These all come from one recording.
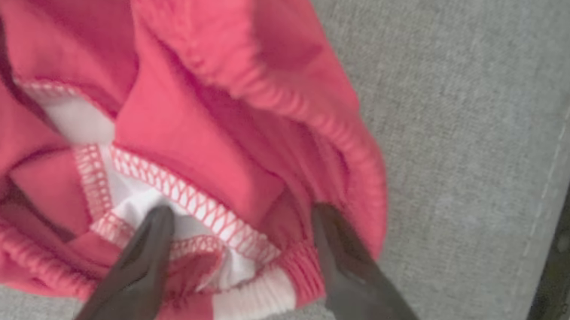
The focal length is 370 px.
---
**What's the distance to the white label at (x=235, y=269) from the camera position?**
9.7 centimeters.

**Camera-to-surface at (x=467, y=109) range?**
11.2 centimeters.

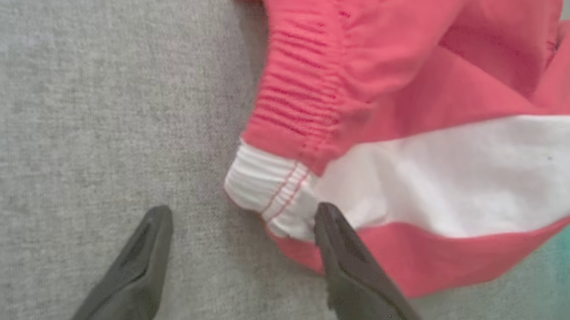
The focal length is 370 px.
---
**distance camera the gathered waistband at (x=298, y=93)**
8.3 centimeters.

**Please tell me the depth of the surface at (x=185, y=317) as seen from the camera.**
9.7 centimeters.

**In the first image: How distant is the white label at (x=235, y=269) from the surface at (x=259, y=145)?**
3.4 centimeters.

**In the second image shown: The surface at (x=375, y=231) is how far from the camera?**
12.5 centimeters.

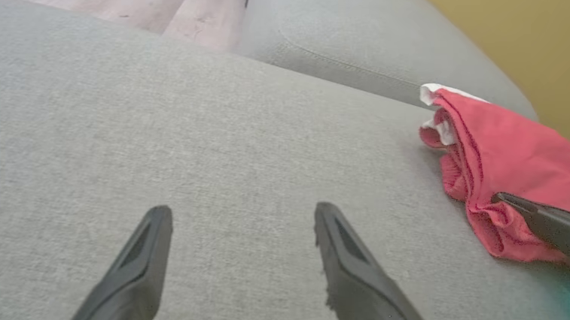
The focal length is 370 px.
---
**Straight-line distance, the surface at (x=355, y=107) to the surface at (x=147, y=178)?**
24.0 centimeters.

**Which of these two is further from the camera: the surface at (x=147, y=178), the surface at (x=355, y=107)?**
The surface at (x=355, y=107).

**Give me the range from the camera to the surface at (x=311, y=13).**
69.8 centimeters.

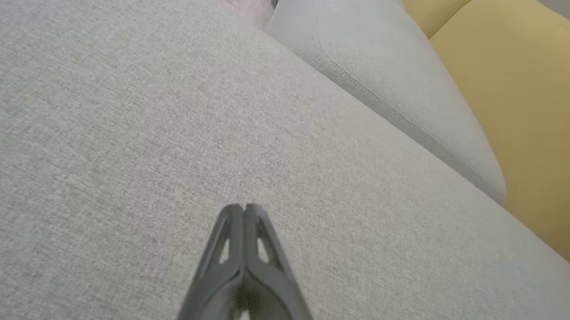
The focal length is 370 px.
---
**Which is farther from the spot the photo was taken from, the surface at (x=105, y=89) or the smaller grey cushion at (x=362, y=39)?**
The smaller grey cushion at (x=362, y=39).

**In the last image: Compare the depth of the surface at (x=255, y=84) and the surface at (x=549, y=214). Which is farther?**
The surface at (x=549, y=214).

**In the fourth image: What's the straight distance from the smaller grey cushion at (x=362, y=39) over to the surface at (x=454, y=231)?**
51.3 centimeters.

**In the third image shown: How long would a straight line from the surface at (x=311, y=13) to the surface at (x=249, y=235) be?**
58.6 centimeters.

